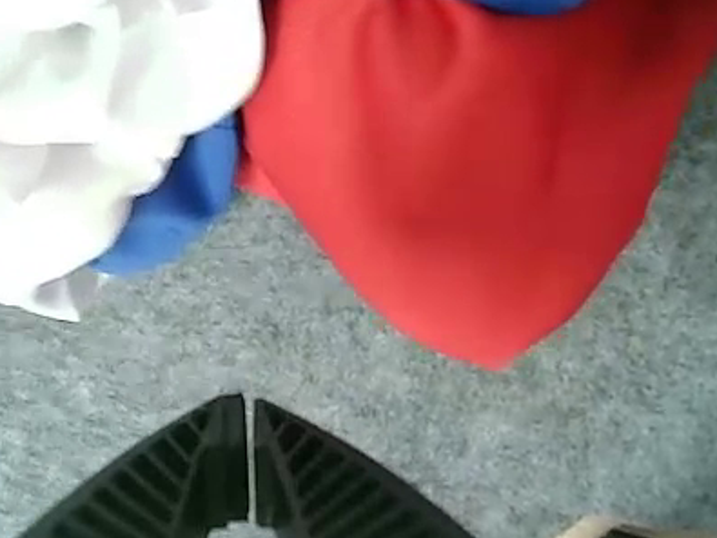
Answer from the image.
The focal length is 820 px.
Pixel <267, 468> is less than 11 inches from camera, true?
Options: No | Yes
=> Yes
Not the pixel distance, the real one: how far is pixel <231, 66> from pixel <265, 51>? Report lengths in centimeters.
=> 1.1 centimeters
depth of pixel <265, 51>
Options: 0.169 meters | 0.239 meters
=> 0.169 meters
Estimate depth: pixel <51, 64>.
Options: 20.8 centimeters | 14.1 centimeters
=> 14.1 centimeters
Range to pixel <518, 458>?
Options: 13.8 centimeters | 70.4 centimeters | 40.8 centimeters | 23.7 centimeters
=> 23.7 centimeters
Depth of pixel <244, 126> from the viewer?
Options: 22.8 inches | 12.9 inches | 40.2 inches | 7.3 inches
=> 7.3 inches
